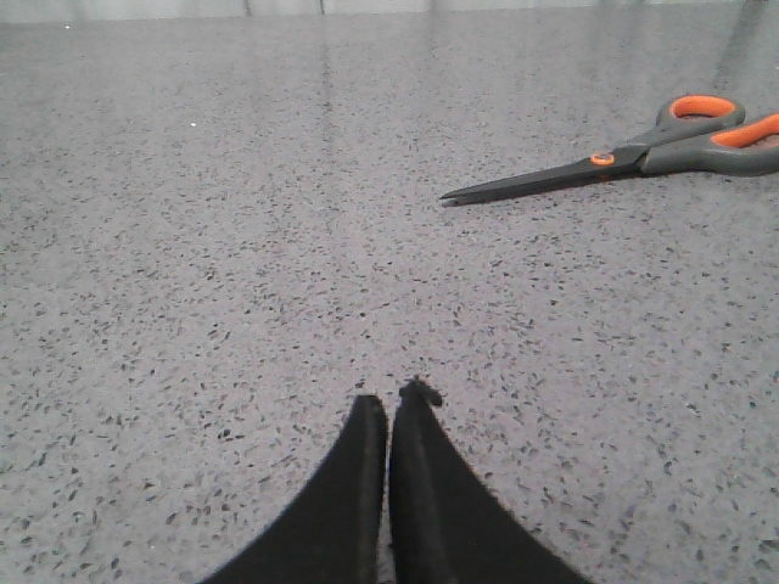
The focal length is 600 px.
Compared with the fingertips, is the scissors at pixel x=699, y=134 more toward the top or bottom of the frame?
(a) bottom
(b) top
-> b
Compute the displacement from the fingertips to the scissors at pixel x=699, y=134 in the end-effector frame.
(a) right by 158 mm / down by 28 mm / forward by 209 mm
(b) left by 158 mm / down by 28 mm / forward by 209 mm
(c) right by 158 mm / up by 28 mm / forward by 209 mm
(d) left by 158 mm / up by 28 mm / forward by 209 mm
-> c
